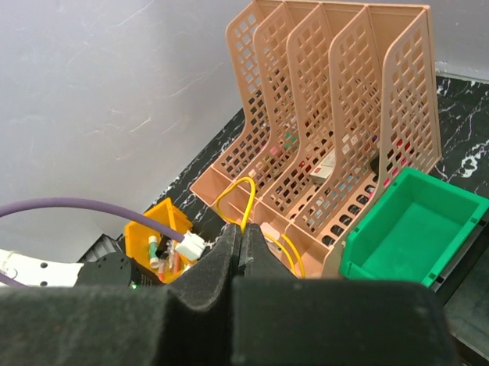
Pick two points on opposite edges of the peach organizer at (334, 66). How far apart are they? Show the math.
Real span ≈ 36.7 cm
Opposite edges: (239, 136), (440, 144)
Span in the image = √((440 - 239)² + (144 - 136)²) = 201 px
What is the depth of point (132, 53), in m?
0.725
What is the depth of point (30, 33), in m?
0.605
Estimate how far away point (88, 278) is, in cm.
30.0
